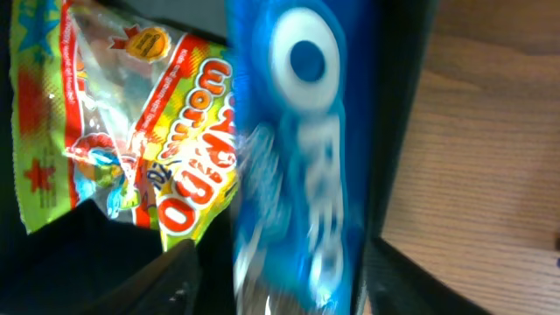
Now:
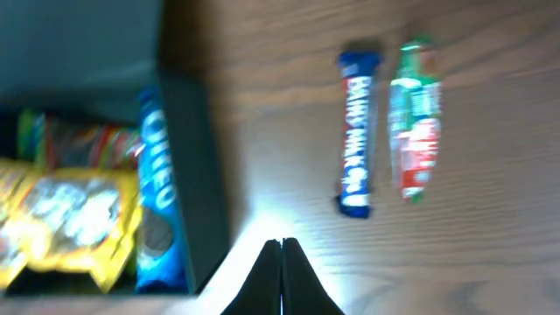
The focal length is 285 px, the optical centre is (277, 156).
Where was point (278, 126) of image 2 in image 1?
[504, 118]
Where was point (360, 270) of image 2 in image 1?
out of view
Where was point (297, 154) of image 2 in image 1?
[513, 172]
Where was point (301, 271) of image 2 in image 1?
on the gripper
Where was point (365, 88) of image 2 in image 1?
out of view
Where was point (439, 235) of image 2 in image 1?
out of view
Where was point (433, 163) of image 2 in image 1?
out of view
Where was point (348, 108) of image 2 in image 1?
out of view
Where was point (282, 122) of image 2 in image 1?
[514, 112]
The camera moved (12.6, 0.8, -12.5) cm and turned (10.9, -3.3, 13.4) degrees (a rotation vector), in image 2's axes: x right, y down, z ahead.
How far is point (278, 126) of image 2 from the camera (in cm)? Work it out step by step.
Same point in image 1: (504, 118)
Lens distortion: small
Corrected for the turn = (504, 118) rotated by (-10.9, 3.3, -13.4) degrees = (516, 117)
Disparity in x = 516 - 278 = 238 px
Pixels from centre = 516 - 277 = 239 px
Depth = (focal length × move right - pixels from centre × move ahead) / disparity = (285 × 12.6 - 239 × (-12.5)) / 238 = (3591 - (-2987.5)) / 238 = 6578.5 / 238 = 27.6 cm
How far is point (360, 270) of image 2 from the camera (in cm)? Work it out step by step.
Same point in image 1: out of view, so can't triangulate
Estimated depth ≈ 27.9 cm
